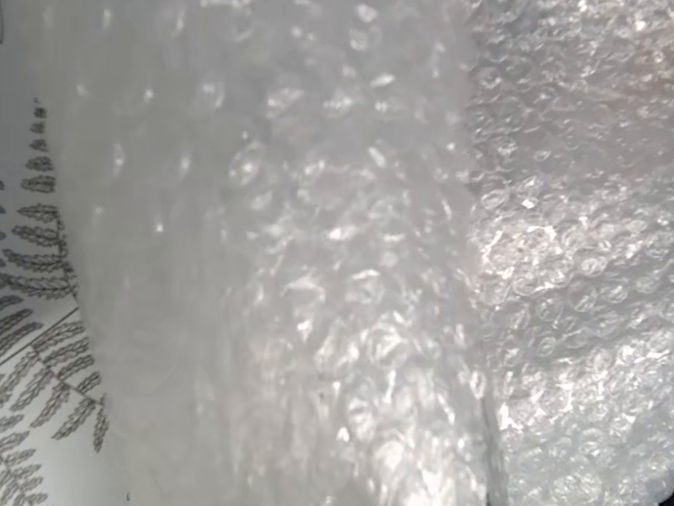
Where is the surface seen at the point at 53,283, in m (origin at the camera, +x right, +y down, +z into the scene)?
(-0.066, 0.006, 0.127)

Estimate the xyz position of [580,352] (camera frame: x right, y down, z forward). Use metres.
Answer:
(0.075, 0.029, 0.183)

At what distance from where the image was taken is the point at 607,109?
167 mm

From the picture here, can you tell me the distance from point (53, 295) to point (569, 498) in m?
0.19

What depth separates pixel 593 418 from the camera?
197 mm

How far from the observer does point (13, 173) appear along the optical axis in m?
0.12

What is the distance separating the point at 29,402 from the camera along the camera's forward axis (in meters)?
0.13

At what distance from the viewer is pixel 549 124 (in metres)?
0.16

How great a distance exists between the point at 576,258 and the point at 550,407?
48 millimetres

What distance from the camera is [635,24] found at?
0.16m

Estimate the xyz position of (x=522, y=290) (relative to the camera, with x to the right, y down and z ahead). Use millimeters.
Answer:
(55, 10, 175)

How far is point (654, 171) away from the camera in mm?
177

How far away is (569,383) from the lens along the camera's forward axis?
0.19m

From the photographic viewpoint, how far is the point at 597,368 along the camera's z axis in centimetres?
18.9
